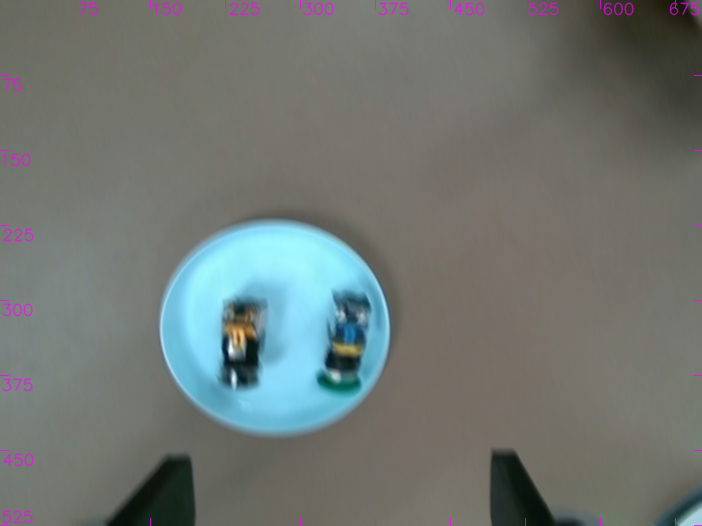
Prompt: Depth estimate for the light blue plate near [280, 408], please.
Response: Somewhere near 44.9 cm.

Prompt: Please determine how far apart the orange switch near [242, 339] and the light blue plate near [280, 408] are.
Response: I'd say 9.1 cm.

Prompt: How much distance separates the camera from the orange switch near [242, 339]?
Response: Close to 39.5 cm.

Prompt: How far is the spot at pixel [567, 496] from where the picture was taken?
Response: I'd estimate 49.5 cm.

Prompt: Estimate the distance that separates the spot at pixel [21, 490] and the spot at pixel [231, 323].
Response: It's about 26.1 cm.

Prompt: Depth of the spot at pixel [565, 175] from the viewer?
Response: 41.7 cm.

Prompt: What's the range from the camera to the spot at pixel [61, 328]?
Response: 42.3 cm or so.

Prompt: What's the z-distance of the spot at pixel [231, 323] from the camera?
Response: Maybe 39.4 cm.

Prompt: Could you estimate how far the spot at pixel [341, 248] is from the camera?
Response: I'd say 40.3 cm.

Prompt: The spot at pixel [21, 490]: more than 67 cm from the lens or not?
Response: no

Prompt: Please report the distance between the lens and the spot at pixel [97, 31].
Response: Looks like 37.3 cm.

